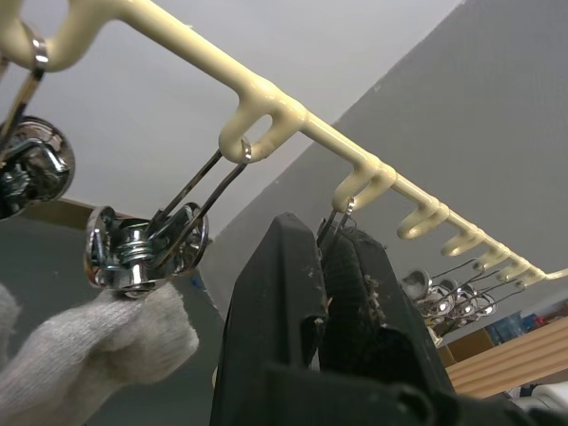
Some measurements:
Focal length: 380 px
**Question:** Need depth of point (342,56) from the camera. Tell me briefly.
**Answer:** The camera is 80.9 cm from point (342,56).

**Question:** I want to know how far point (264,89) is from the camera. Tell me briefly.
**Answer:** Depth: 9.0 cm.

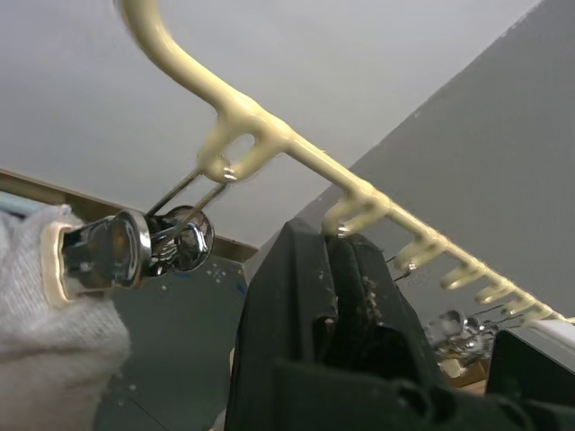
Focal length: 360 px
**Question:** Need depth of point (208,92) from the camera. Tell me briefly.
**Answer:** The camera is 6.8 cm from point (208,92).

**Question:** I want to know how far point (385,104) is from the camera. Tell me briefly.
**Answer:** Depth: 89.1 cm.

